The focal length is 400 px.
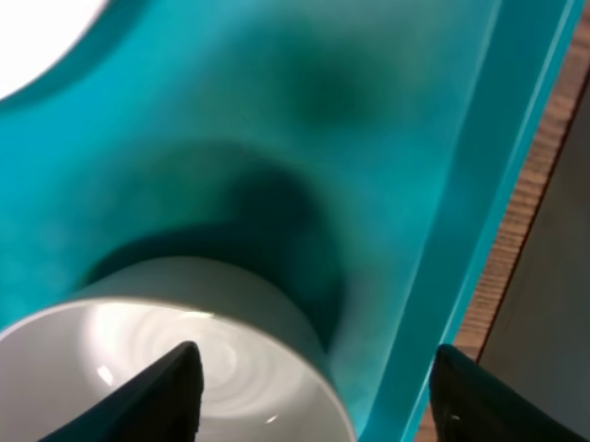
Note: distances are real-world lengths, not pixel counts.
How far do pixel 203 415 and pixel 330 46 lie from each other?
158 millimetres

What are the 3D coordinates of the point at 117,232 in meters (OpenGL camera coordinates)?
(-0.065, -0.004, -0.149)

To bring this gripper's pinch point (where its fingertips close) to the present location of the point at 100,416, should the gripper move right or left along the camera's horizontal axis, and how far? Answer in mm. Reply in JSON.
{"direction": "left", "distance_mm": 34}

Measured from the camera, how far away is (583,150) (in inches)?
4.60

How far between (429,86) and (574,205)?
0.190 ft

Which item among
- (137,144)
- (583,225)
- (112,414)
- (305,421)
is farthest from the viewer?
(305,421)

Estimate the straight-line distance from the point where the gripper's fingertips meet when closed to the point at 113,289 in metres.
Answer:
0.06

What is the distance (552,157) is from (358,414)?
0.13m

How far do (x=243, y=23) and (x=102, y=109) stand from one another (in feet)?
0.18

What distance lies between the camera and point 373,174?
13.5 cm

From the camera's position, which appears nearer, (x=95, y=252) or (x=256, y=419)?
(x=95, y=252)

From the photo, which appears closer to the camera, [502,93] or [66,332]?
[502,93]

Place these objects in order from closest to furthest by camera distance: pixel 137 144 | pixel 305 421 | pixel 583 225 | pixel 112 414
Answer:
pixel 112 414 → pixel 583 225 → pixel 137 144 → pixel 305 421

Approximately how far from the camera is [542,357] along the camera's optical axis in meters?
0.12

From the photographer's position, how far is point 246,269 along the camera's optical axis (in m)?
0.15

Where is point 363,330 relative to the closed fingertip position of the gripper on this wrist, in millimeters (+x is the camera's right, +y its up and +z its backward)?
(23, -9, -64)

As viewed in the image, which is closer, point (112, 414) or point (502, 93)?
point (112, 414)

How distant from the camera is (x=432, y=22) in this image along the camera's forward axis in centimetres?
11.7

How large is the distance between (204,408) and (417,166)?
136mm

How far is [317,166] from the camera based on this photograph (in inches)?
5.32

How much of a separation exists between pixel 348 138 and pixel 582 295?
0.09 meters

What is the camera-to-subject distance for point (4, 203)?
14.7 centimetres

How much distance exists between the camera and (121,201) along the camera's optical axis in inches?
5.67

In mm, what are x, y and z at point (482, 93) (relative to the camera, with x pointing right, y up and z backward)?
(58, 39, -120)

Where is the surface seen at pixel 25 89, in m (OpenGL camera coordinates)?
(-0.087, 0.043, -0.132)

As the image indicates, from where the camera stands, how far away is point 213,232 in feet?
0.48

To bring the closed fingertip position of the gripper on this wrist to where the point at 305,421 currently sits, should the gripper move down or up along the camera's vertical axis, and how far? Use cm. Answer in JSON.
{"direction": "down", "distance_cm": 4.6}
